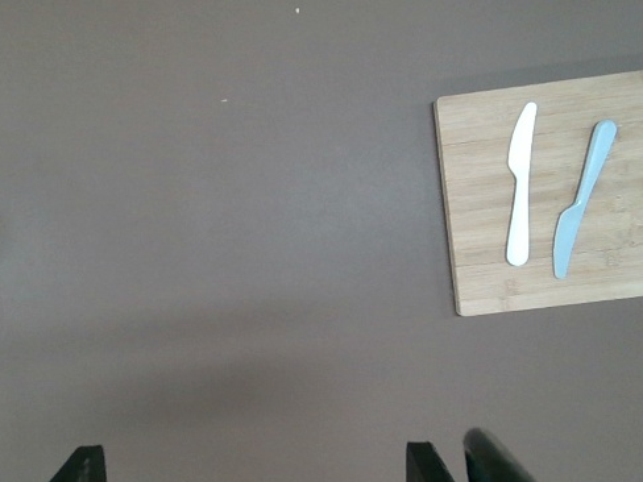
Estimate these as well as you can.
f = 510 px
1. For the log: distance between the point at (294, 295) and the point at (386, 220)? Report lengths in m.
0.132 metres
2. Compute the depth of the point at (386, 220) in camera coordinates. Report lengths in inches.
22.6 inches
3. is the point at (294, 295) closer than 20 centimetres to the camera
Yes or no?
no
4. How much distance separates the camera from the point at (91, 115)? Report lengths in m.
0.568 metres
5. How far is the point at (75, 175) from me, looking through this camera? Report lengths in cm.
56.7 centimetres
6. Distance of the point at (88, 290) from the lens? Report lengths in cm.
56.6 centimetres
